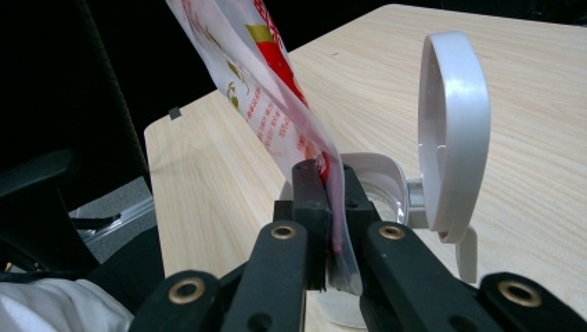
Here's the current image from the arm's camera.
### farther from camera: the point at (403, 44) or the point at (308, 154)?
I'd go with the point at (403, 44).

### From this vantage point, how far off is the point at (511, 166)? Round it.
27 cm from the camera.

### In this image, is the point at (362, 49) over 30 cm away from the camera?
yes

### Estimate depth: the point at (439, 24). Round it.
I'd say 52 cm.

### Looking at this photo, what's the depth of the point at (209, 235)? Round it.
Around 32 cm.

